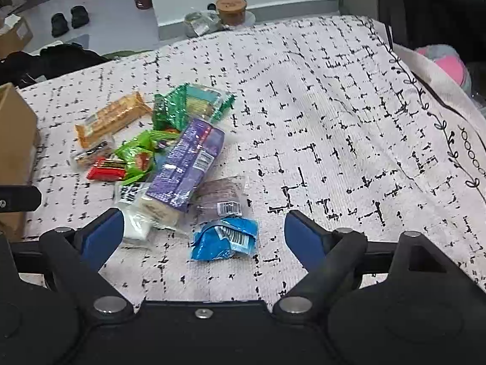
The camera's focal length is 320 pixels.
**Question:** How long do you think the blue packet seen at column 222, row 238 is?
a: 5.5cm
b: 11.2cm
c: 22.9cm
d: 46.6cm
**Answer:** a

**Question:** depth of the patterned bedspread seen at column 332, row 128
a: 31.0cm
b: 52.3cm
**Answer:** a

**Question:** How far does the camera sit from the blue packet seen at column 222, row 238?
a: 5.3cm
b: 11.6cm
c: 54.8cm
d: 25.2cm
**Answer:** d

